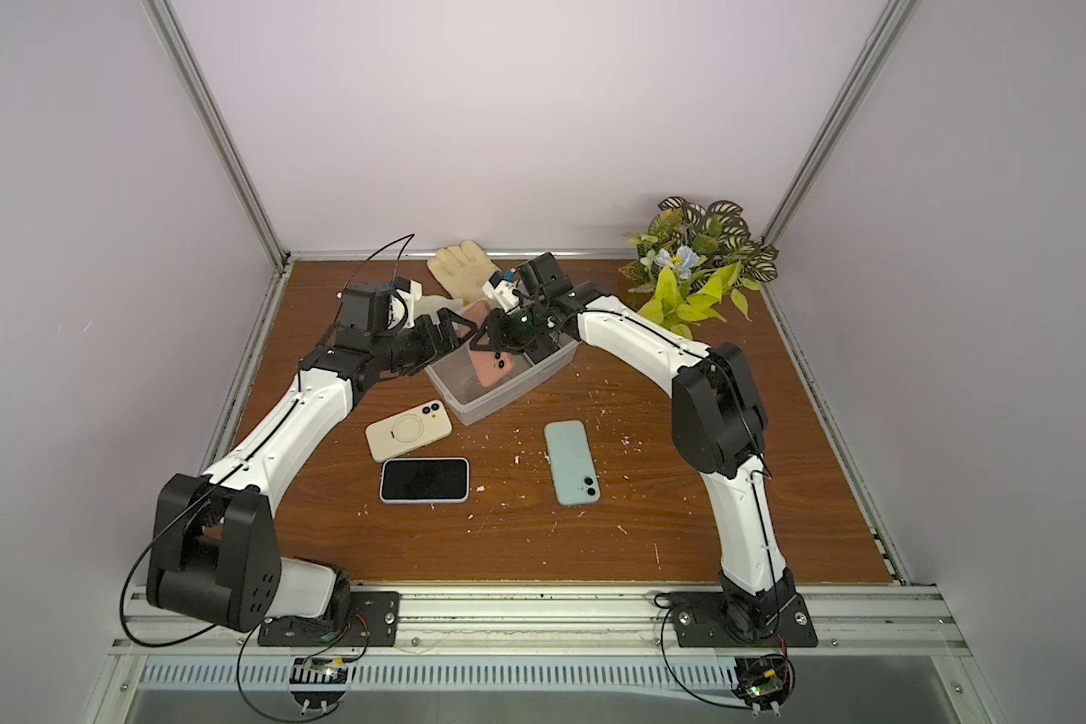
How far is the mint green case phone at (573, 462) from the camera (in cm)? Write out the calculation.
Opposite edges: (565, 421), (581, 504)
True size ≈ 14.8 cm
Size in pixels = √((581 − 565)² + (504 − 421)²) = 85 px
Focal length ≈ 510 px
Distance from the camera = focal length × true size / size in pixels = 510 × 14.8 / 85 = 88.8 cm
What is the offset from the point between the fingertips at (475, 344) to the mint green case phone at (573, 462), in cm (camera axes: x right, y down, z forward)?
17.6, 20.7, -2.2
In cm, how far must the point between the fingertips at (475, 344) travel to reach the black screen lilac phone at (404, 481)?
27.1
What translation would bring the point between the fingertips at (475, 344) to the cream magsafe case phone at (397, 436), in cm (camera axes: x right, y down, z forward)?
-14.3, 16.9, 0.6
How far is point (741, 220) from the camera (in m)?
0.93
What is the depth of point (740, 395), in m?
0.57
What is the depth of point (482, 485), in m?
0.88
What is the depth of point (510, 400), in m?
0.98
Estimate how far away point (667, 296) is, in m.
0.84
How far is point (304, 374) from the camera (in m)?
0.59
